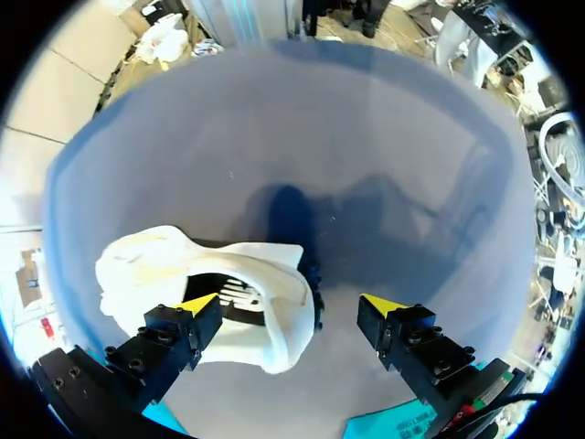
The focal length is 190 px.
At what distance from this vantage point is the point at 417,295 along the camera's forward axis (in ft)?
0.646

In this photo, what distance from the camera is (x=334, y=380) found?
0.203 metres

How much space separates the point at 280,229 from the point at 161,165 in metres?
0.179

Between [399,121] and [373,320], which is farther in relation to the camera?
[399,121]

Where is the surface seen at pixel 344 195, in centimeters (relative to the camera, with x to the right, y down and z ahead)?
(5.7, -3.1, 19.9)

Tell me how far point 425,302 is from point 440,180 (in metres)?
0.162

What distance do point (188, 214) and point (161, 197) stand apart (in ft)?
0.169

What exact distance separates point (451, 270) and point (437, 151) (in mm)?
164

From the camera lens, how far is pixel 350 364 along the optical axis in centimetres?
20.2

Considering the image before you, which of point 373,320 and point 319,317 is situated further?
point 319,317

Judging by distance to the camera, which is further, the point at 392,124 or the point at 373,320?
the point at 392,124

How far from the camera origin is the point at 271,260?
0.190m

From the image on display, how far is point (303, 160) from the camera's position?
19.9 centimetres

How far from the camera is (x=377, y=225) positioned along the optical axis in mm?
198

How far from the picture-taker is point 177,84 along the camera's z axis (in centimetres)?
20.2

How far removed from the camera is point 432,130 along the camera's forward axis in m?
0.191

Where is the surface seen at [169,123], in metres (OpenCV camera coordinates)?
(-0.169, -0.139, 0.204)

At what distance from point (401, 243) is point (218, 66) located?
348mm

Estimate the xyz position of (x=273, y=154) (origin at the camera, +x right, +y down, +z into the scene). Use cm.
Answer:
(-1.8, -7.6, 20.0)

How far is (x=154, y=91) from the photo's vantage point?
8.02 inches

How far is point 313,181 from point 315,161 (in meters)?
0.023
